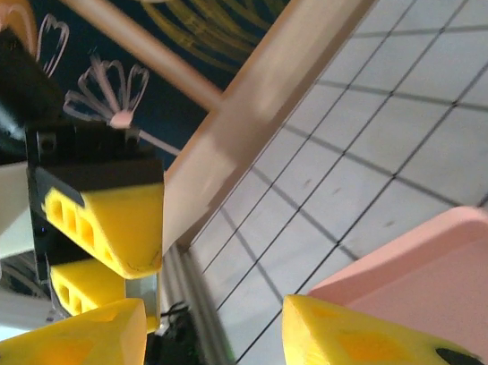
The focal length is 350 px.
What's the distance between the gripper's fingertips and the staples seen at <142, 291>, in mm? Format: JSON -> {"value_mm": 71}
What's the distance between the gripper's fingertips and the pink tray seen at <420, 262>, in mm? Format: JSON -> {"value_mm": 299}
